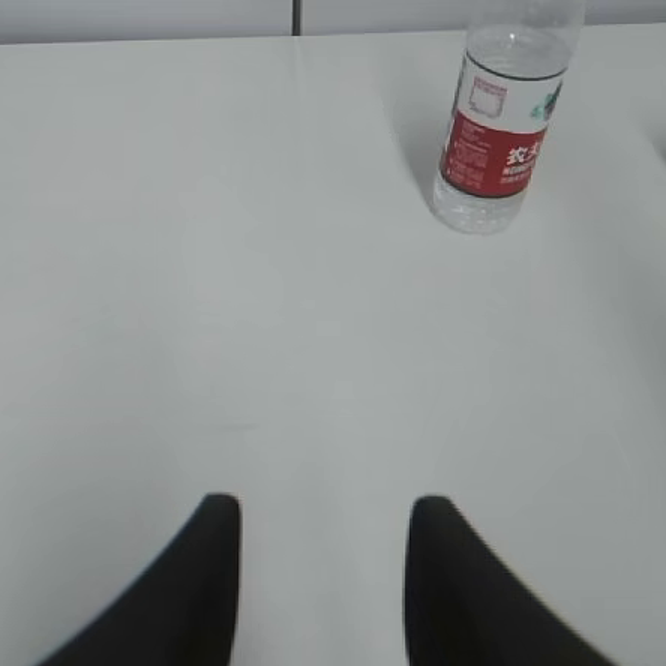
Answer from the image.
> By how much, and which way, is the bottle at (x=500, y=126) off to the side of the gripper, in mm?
It's 105 mm right.
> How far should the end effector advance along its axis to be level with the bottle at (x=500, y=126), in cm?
Still 35.9 cm.
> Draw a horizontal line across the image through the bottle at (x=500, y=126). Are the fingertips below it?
Yes.
